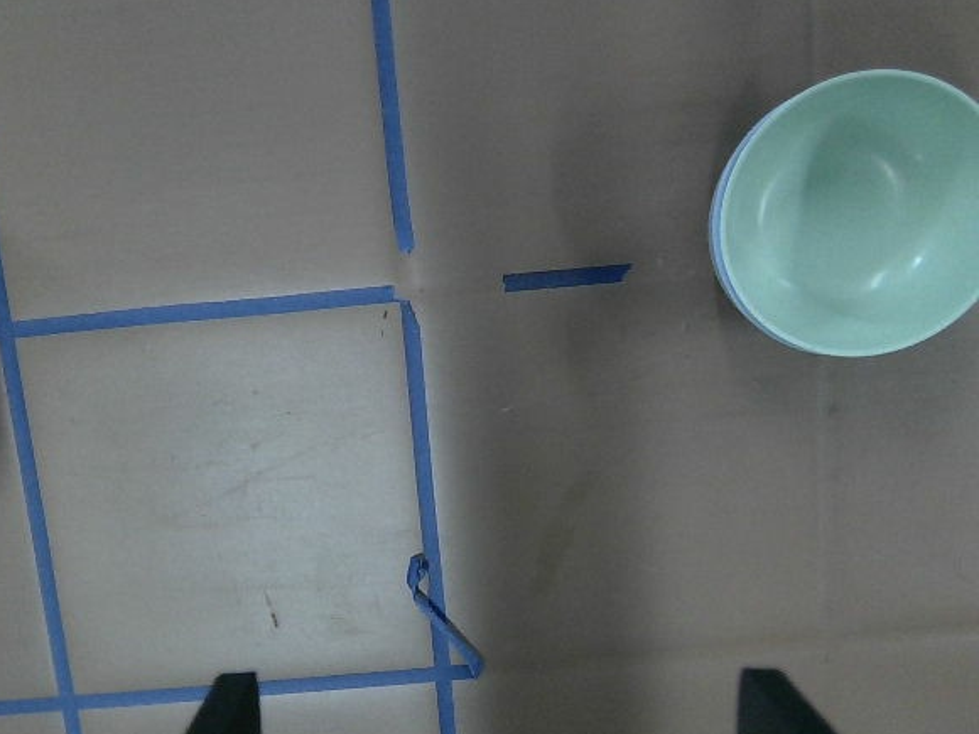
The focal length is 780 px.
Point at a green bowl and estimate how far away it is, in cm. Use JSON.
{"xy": [853, 210], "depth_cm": 43.3}
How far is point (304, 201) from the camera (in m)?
0.448
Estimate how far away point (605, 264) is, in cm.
45.3
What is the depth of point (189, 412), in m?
0.468
